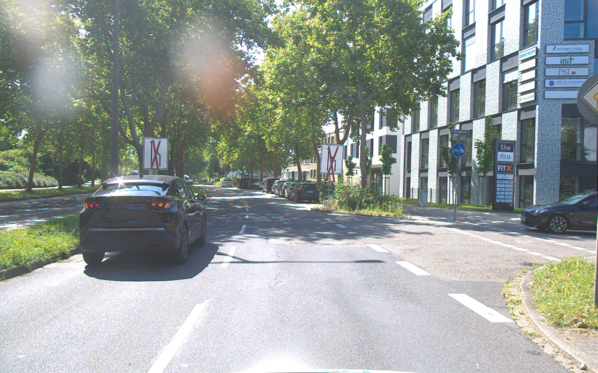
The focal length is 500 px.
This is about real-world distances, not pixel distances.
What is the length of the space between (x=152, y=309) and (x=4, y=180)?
60009mm

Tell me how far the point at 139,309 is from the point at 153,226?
238 cm

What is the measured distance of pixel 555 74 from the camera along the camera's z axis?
3130 cm

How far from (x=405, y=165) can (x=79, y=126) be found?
34.3m

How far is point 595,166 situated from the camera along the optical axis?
3097cm

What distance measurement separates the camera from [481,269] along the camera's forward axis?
9432 millimetres

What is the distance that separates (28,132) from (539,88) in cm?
4749

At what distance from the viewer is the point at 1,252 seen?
8.54 meters

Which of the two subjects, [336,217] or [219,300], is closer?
[219,300]

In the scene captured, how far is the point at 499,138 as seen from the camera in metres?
31.0

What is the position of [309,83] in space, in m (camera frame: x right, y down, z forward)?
(0.37, -6.59, 34.78)

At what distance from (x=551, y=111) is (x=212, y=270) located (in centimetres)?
2903

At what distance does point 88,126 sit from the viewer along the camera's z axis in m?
59.9

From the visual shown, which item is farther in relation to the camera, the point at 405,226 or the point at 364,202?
the point at 364,202

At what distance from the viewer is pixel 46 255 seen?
953cm

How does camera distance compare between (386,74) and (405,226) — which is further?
(386,74)

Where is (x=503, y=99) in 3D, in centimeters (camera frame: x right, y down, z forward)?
(1434, -575, 3612)

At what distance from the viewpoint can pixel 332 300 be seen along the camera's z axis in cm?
667

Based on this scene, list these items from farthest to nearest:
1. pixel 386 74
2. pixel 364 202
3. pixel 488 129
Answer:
pixel 488 129 → pixel 386 74 → pixel 364 202

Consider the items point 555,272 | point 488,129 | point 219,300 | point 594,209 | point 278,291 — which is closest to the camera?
point 219,300

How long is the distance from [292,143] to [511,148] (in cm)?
3066

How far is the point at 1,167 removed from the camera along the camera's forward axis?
6647 cm

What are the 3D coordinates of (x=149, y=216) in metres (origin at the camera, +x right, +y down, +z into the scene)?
(-2.53, 0.51, 8.20)
